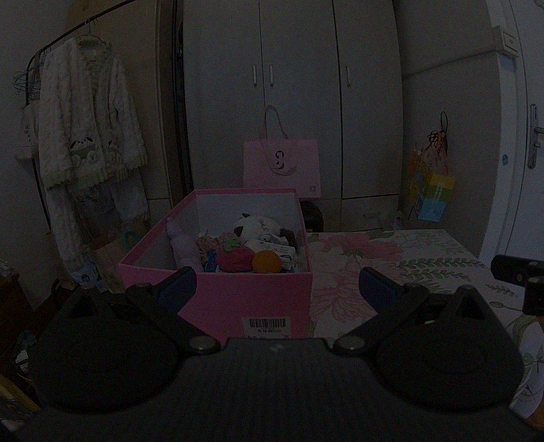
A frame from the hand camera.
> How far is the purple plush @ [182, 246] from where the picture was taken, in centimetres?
approx. 34.8 centimetres
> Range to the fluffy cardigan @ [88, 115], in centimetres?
approx. 74.1 centimetres
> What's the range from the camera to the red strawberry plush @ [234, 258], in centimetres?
approx. 34.7 centimetres
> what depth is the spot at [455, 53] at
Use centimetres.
approx. 63.0 centimetres
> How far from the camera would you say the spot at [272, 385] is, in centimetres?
approx. 4.6 centimetres
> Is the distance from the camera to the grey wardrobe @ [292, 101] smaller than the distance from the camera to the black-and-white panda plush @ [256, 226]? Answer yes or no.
no
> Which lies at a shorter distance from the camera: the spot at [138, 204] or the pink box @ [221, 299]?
the pink box @ [221, 299]
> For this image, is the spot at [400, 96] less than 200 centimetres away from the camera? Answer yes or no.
yes
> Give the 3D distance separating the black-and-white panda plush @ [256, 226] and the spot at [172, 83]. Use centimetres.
approx. 113.6 centimetres
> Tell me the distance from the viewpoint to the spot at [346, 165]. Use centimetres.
approx. 117.4 centimetres
